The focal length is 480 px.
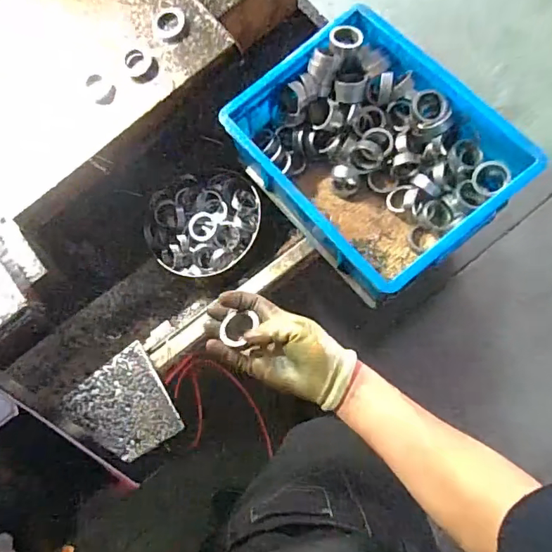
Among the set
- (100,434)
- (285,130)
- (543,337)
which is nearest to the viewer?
(100,434)

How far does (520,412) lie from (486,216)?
43.49 inches

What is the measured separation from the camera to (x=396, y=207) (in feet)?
2.378

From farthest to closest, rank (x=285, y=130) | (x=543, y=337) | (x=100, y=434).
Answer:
(x=543, y=337)
(x=285, y=130)
(x=100, y=434)

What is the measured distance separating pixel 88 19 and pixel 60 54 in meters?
0.068

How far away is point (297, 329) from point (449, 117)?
38.5 centimetres

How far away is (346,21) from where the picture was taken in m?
0.688

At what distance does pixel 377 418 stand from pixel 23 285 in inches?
18.96

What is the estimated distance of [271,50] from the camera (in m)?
0.867

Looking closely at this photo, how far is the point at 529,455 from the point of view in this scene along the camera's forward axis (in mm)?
1487

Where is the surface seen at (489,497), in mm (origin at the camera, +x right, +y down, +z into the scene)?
(172, 180, 410)

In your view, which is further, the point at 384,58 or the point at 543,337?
the point at 543,337

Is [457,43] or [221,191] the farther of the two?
[457,43]

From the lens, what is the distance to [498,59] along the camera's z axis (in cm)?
166.8

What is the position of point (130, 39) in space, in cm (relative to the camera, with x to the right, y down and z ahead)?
(-21.4, -34.7, 68.9)

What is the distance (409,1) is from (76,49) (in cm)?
129.1

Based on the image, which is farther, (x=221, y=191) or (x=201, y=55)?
(x=221, y=191)

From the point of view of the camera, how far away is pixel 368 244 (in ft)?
2.378

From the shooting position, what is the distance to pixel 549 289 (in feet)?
5.080

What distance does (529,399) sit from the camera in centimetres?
150.3

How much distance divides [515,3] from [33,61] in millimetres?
1569

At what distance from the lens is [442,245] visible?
60.0 centimetres

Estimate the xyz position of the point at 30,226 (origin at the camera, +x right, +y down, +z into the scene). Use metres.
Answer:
(-0.351, -0.072, 0.660)
